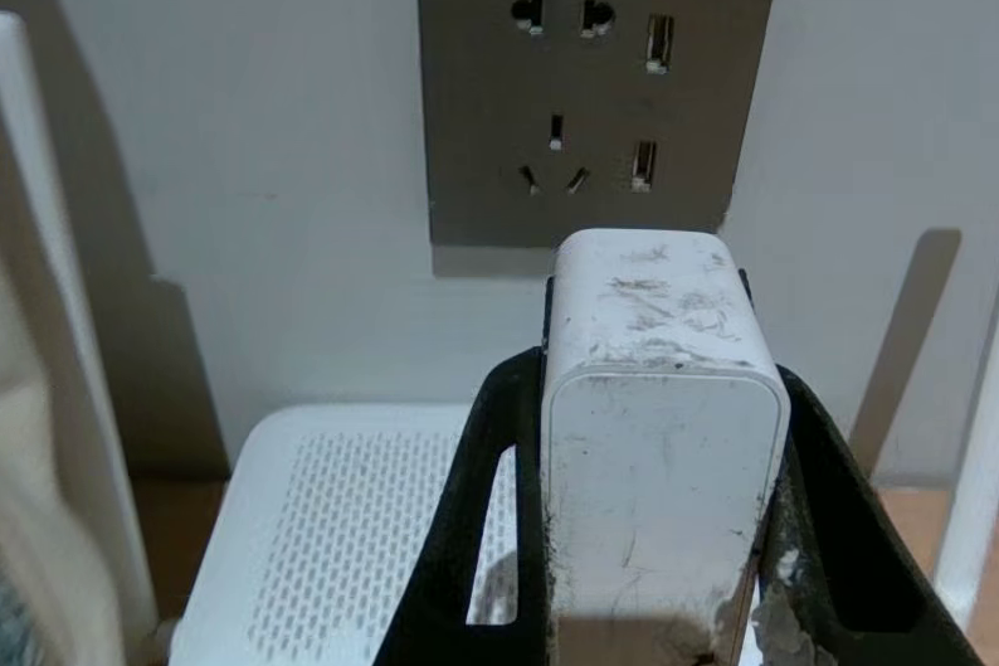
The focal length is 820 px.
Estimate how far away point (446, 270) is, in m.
0.247
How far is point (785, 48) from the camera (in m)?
0.211
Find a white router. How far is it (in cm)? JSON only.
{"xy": [331, 544], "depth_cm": 24.3}
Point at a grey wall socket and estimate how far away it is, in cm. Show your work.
Position in the image: (595, 103)
Edge pixels: (422, 113), (749, 113)
Apparent span = 749 - 422 = 327 px
Physical span ~ 8.5 cm
Depth = focal length * physical span / apparent span = 820 * 8.5 / 327 = 21.3 cm
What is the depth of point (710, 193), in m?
0.229
